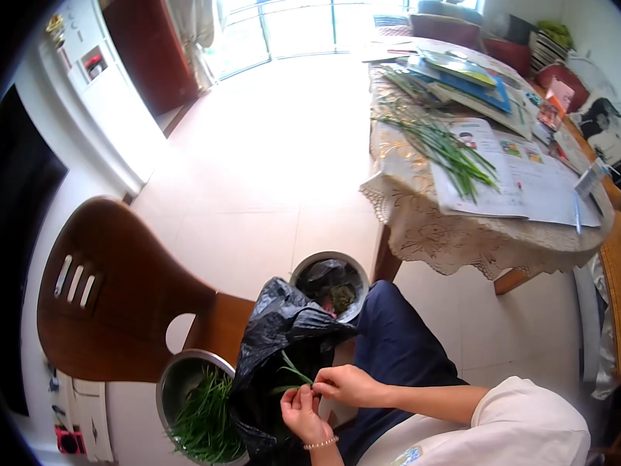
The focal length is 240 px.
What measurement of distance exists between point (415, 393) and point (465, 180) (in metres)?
0.35

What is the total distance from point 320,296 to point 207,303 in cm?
49.9

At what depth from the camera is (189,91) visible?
2172 mm

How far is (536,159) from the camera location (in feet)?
1.14

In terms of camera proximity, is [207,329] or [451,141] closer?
[451,141]

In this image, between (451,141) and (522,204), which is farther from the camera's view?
(451,141)

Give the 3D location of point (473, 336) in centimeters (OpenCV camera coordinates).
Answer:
(69.7, 44.6, 78.5)

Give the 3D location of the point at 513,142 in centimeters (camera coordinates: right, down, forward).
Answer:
(46.6, -22.7, 38.0)

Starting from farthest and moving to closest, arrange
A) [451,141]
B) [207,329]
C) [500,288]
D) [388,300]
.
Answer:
1. [500,288]
2. [207,329]
3. [388,300]
4. [451,141]

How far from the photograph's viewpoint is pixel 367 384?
0.951ft

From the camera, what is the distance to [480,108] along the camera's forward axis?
1.320 ft

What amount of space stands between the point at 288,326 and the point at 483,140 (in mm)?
549

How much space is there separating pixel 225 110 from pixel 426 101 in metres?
2.11

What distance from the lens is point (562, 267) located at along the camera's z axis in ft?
0.95

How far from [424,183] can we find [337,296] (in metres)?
0.67

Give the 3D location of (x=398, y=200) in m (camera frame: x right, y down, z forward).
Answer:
(0.154, -0.059, 0.399)

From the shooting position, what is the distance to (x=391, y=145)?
0.41m

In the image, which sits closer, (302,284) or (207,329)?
(207,329)

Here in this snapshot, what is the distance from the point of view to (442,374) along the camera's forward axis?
15.85 inches

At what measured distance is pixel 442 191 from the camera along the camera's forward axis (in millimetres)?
341

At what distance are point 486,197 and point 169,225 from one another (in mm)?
1864

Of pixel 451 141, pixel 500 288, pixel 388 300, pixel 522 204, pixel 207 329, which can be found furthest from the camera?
pixel 500 288

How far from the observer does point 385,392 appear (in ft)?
0.90
